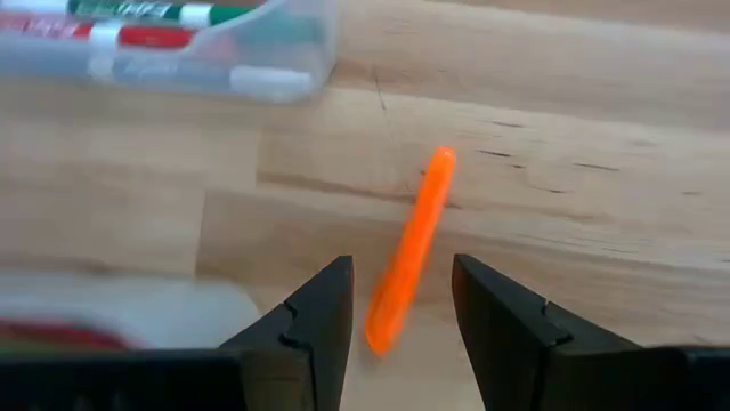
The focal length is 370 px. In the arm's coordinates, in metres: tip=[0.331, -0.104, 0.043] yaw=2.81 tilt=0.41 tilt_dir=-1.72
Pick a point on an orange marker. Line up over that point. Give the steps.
Orange marker: at (410, 254)
Going straight down, the gripper lands at: (406, 254)
Error right in the picture ≈ 0.001 m
Error up in the picture ≈ 0.000 m
Picture right, in the arm's axes = (cos(yaw), sin(yaw)) = (cos(2.81), sin(2.81)) = (-0.946, 0.326)
Picture up, in the arm's axes = (-sin(yaw), cos(yaw)) = (-0.326, -0.946)
Move = error right × picture right + error up × picture up = 0.001 × (-0.946, 0.326) + 0.000 × (-0.326, -0.946) = (-0.001, 0.000) m
Target = tip + move = (0.331, -0.104) + (-0.001, 0.000) = (0.330, -0.104) m
Length of the move = √((-0.001)² + 0.000²) = 0.001 m
Lined up before the move (within 0.02 m)? 0.001 < 0.02, so yes
